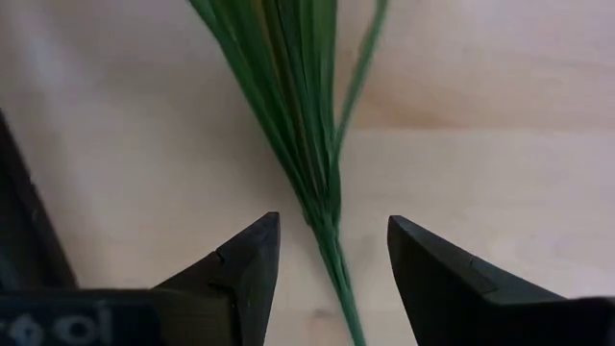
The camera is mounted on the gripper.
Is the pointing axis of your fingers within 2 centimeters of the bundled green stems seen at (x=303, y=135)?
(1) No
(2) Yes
1
